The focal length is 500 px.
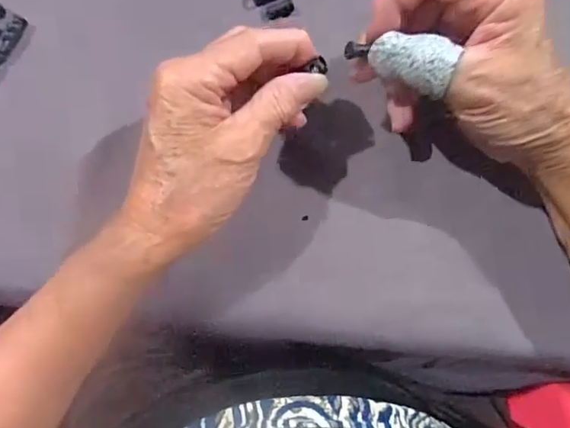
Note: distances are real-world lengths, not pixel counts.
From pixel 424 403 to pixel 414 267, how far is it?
141 millimetres

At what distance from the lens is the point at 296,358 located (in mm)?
358

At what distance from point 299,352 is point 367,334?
0.071 metres

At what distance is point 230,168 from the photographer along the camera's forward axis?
23.0 centimetres

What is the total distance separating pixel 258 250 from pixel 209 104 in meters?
0.107

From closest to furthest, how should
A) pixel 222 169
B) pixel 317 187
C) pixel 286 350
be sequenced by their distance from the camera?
1. pixel 222 169
2. pixel 317 187
3. pixel 286 350

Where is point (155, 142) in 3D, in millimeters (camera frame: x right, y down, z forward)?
(-59, -32, 223)

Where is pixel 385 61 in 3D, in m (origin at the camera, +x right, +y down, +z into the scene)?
(0.049, -0.074, 0.249)

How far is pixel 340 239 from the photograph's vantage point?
0.298 meters

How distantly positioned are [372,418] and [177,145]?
19.8 cm

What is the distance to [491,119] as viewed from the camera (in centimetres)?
24.0

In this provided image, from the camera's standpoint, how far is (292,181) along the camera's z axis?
29.8 cm

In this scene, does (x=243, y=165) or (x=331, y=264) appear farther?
(x=331, y=264)

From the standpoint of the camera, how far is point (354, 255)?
30.1 cm

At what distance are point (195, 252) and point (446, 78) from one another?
16.7 centimetres

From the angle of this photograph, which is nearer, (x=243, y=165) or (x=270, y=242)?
(x=243, y=165)

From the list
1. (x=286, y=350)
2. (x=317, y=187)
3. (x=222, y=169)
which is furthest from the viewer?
(x=286, y=350)

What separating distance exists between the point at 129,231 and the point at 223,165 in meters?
0.052

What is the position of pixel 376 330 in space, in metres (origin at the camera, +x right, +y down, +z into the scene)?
(0.056, 0.072, 0.305)

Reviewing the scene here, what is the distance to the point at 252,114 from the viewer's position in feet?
0.788

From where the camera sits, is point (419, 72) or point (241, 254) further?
point (241, 254)

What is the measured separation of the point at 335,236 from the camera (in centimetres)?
29.8

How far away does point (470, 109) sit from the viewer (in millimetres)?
241
